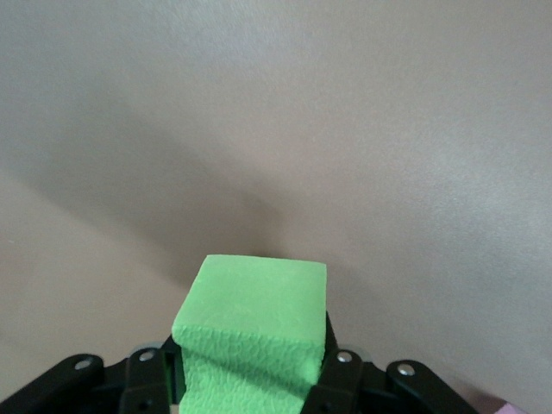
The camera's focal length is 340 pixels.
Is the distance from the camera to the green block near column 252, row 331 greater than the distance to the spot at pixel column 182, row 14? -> no
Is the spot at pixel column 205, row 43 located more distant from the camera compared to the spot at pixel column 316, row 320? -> yes
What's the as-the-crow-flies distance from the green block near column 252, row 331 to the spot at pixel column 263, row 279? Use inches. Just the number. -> 1.3
